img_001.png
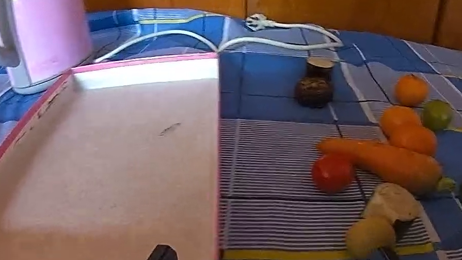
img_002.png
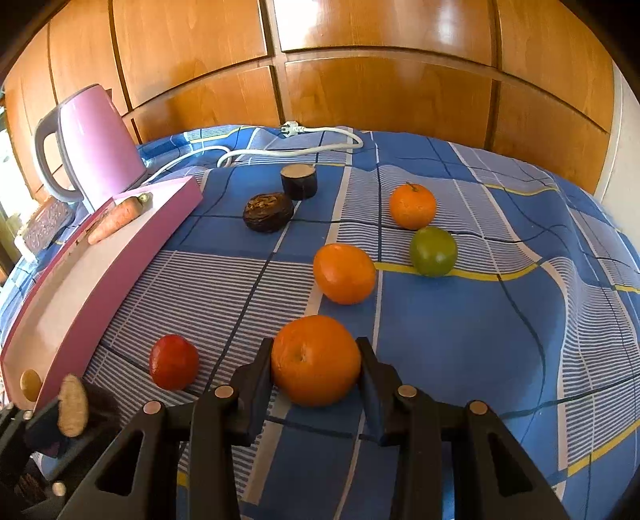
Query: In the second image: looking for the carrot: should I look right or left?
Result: Left
